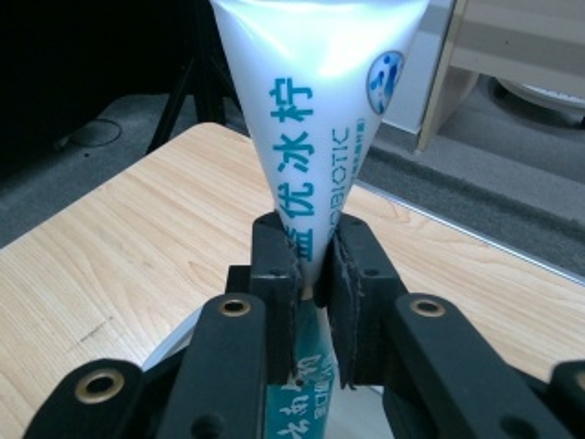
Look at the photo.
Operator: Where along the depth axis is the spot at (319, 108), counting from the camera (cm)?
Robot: 7.0 centimetres
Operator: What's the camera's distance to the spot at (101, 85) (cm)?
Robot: 144.0 centimetres
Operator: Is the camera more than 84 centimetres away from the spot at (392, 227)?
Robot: No
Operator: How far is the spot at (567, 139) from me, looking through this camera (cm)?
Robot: 149.3 centimetres
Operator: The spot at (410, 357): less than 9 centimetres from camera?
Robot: Yes
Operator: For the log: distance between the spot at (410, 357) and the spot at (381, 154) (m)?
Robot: 1.434 metres
